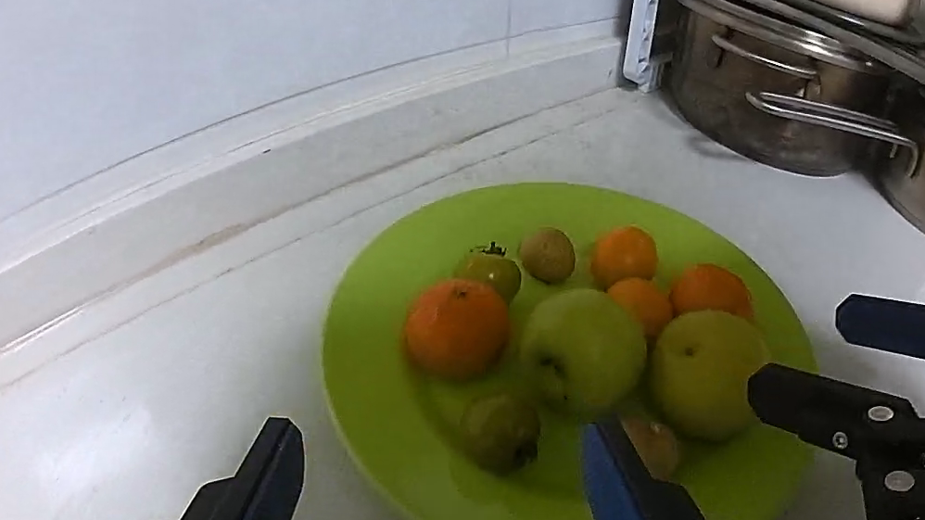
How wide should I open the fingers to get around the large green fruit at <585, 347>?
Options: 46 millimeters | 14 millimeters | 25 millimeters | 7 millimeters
46 millimeters
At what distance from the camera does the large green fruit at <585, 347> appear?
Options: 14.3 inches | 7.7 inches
7.7 inches
